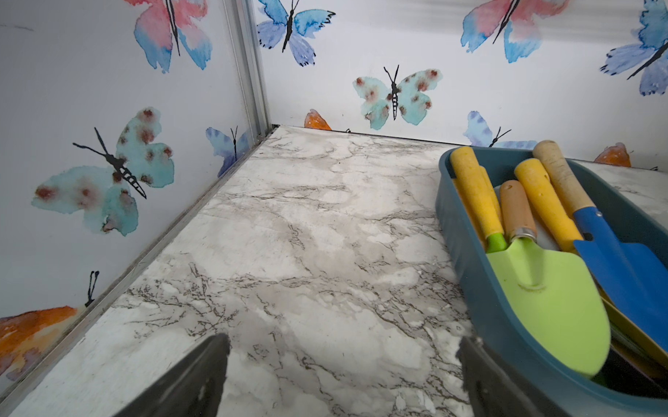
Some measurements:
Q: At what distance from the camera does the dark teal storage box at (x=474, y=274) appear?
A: 18.4 centimetres from the camera.
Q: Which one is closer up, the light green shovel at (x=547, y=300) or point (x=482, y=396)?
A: Point (x=482, y=396) is closer.
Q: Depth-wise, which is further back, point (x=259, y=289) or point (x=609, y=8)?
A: Point (x=609, y=8) is the farther one.
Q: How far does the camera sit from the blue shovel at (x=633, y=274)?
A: 17.6 centimetres, roughly.
